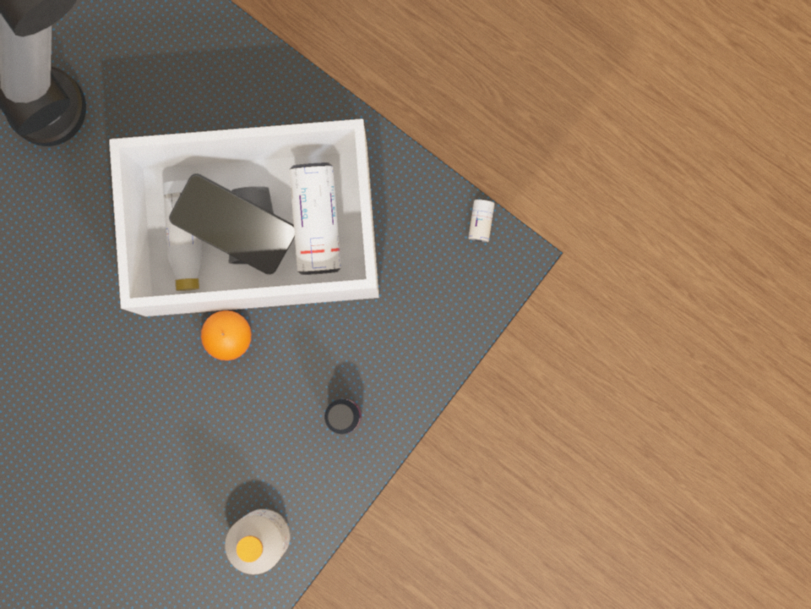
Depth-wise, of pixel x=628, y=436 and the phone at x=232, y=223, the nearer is the phone at x=232, y=223.
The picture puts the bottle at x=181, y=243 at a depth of 191 cm.
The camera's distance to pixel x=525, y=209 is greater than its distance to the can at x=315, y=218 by 104 cm.
